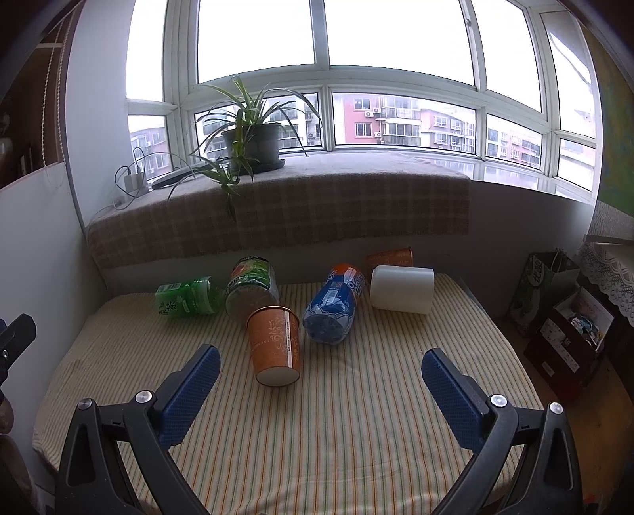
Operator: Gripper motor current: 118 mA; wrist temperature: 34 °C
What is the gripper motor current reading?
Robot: 118 mA
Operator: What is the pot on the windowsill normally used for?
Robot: It is used for growing a plant.
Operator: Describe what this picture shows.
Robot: Two gripper jaws reach over a striped cloth holding bottles and cups, with a potted plant on a windowsill behind.
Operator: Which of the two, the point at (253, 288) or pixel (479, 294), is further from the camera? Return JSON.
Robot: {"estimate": "pixel (479, 294)"}
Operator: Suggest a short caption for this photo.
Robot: Gripper facing bottles and cups by a window
